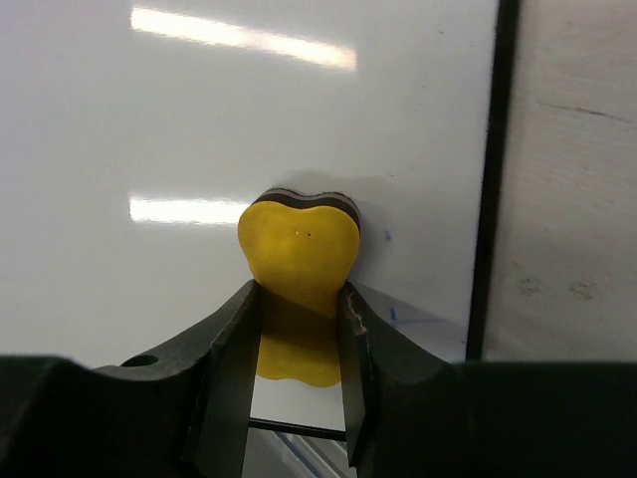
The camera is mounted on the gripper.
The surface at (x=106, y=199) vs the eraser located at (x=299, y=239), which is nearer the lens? eraser located at (x=299, y=239)
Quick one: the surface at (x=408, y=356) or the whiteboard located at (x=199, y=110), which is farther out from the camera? whiteboard located at (x=199, y=110)
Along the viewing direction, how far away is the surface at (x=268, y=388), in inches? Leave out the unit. 6.8
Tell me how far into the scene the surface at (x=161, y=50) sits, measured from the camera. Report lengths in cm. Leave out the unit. 12.8
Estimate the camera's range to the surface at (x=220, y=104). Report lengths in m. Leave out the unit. 0.133
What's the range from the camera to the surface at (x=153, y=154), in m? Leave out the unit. 0.143
